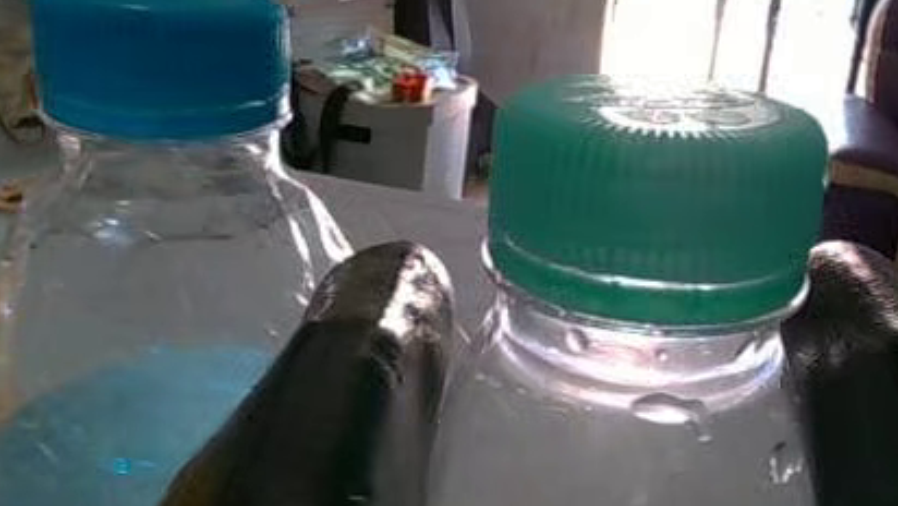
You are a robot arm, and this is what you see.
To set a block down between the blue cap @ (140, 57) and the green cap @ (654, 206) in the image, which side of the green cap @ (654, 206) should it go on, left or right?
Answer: Left.
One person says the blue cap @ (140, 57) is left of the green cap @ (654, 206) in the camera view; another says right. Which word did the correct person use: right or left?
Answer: Left.
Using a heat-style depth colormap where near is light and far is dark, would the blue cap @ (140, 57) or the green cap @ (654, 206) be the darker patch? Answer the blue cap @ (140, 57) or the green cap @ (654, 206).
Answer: The blue cap.
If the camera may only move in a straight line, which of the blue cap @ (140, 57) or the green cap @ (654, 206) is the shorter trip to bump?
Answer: The green cap.
